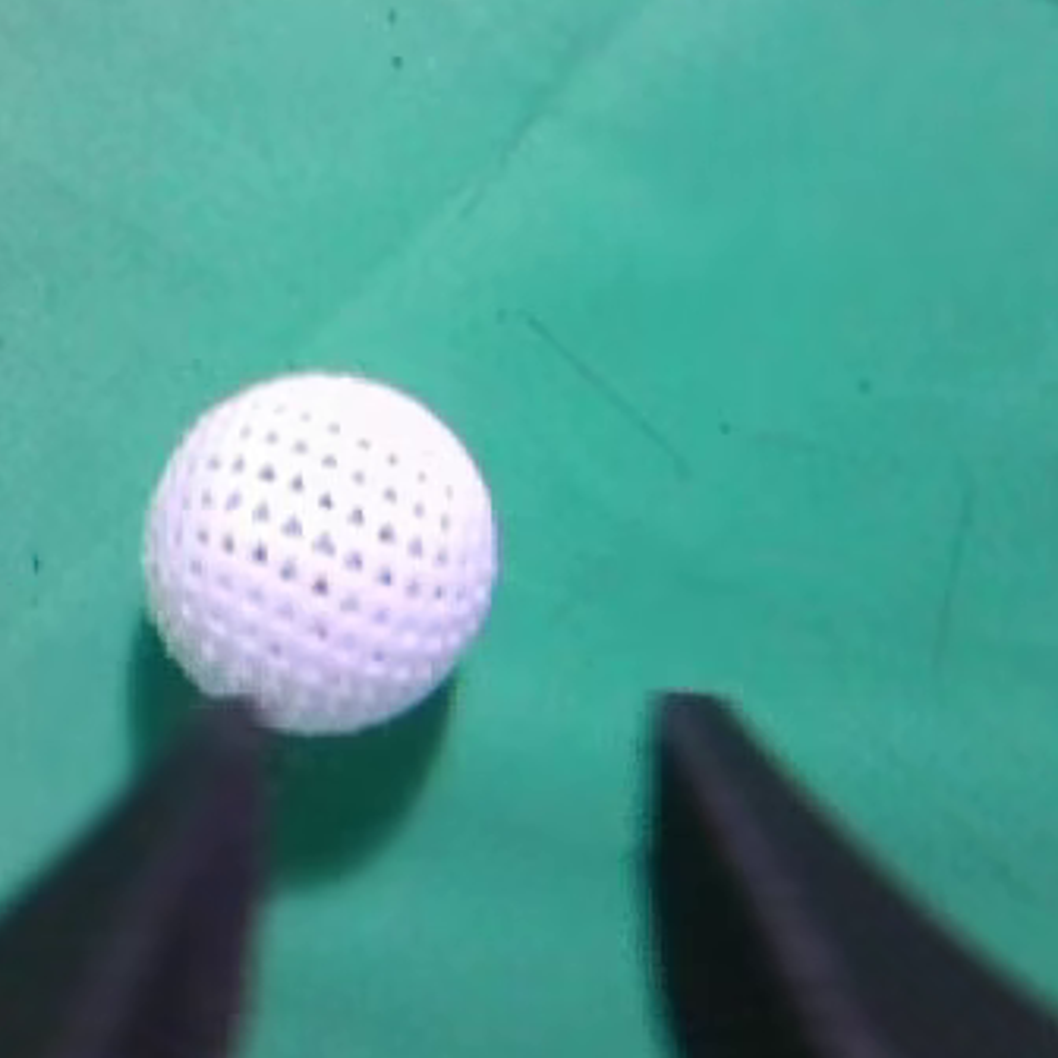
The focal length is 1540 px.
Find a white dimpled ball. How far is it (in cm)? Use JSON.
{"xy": [319, 521], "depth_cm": 15.4}
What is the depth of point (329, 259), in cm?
19.7
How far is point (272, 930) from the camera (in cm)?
19.5
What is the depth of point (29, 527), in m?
0.193
